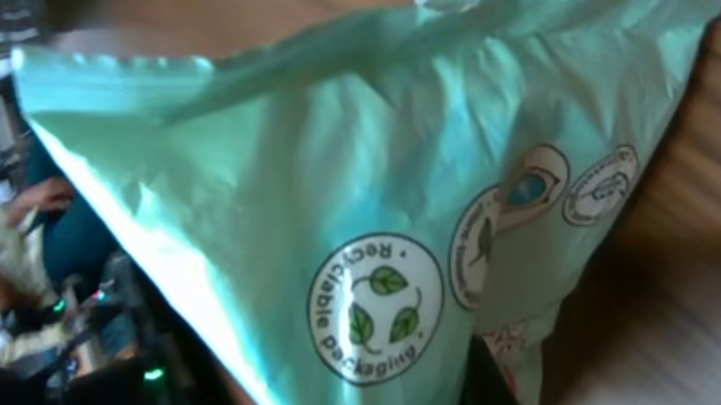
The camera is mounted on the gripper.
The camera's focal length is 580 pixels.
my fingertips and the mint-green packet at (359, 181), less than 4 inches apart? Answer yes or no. Yes
